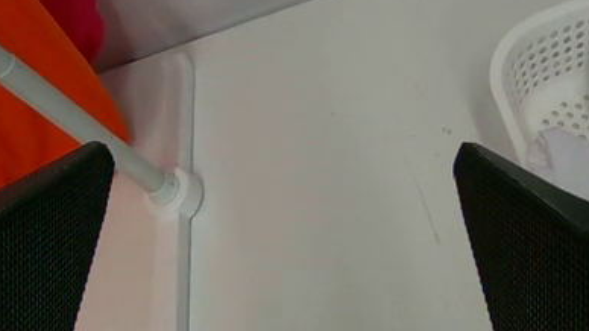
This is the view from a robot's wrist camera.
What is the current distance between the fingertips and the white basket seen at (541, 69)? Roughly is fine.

Estimated at 44 centimeters.

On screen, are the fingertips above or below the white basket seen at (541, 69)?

In the photo, the fingertips are below the white basket seen at (541, 69).

